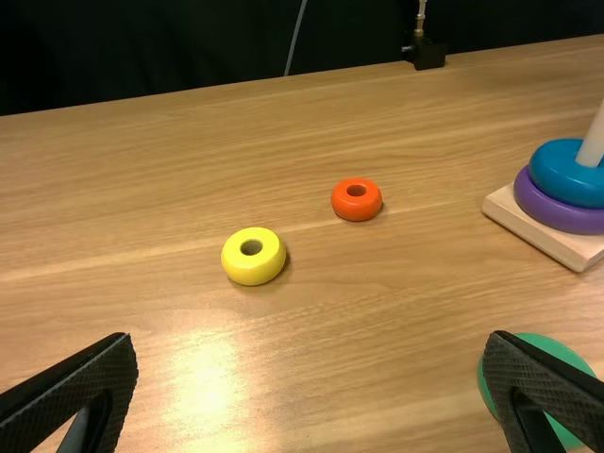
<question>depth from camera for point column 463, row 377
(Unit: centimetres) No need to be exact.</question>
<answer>Looking through the camera, point column 463, row 377 is about 21 cm away.</answer>
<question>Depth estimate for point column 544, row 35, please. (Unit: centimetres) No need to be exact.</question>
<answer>Point column 544, row 35 has a depth from the camera of 72 cm.</answer>
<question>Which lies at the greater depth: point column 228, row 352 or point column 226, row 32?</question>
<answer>Between point column 228, row 352 and point column 226, row 32, the greater distance from the camera belongs to point column 226, row 32.</answer>
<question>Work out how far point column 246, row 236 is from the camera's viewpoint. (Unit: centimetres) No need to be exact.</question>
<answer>The estimated depth of point column 246, row 236 from the camera is 29 cm.</answer>
